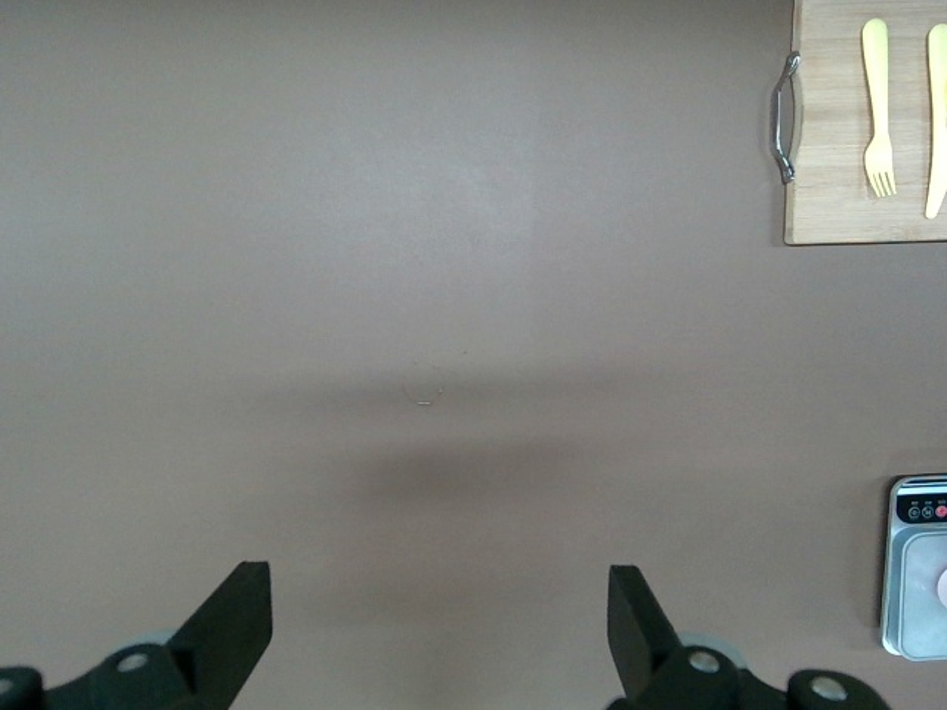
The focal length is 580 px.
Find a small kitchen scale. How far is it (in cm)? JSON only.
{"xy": [915, 558], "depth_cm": 59.5}
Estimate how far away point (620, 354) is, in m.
0.580
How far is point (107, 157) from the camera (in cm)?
53.4
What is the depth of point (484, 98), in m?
0.537
